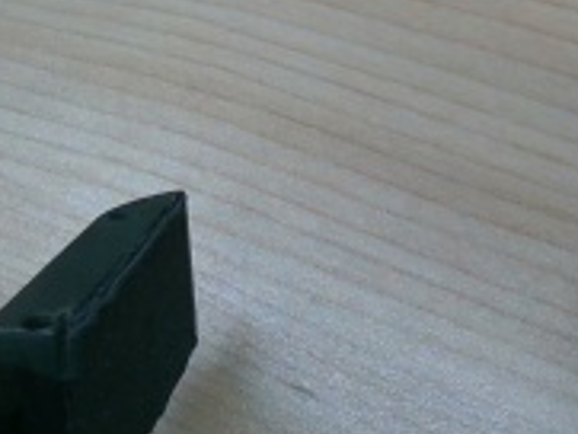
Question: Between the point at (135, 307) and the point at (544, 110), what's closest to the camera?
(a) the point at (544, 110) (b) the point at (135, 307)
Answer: b

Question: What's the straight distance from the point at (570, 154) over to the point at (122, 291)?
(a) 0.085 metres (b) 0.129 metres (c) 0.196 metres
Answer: a

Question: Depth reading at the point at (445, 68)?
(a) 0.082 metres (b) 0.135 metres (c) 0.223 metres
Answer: b

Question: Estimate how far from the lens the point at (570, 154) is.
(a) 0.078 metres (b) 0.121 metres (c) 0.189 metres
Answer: b

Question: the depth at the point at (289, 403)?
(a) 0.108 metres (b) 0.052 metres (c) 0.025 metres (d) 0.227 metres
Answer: a

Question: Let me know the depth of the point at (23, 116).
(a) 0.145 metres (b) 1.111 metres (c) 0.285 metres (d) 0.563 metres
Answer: a

